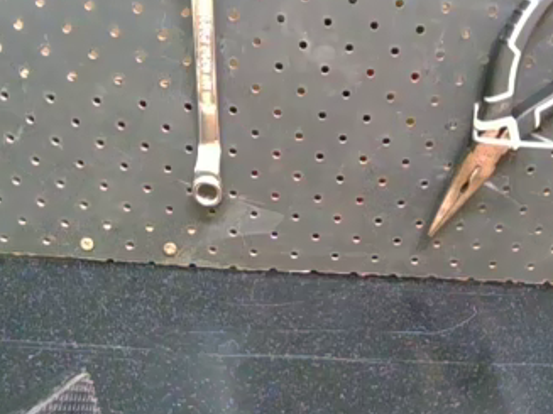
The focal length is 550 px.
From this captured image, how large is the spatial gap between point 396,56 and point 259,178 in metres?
0.109

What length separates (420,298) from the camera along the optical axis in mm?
341

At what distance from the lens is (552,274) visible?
346 mm

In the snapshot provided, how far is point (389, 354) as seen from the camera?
0.987 feet

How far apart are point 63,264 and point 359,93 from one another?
215 millimetres

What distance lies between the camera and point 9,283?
35.5 centimetres

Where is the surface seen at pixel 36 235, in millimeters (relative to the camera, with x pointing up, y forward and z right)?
(-18, 369, -149)

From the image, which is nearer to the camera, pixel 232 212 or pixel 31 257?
pixel 232 212

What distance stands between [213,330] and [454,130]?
18.2 centimetres

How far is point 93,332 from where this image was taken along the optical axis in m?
0.319

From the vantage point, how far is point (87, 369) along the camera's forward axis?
297mm

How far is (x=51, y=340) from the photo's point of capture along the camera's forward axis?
315mm

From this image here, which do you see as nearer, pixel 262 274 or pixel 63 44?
pixel 63 44

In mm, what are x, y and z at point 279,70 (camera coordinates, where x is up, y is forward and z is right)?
(78, 315, 3)

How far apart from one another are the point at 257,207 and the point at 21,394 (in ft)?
0.516

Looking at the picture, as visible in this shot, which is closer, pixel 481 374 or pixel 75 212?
pixel 481 374

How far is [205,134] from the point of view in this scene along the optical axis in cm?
32.7

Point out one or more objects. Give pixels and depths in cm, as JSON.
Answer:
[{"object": "wrench", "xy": [205, 48], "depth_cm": 30.6}]
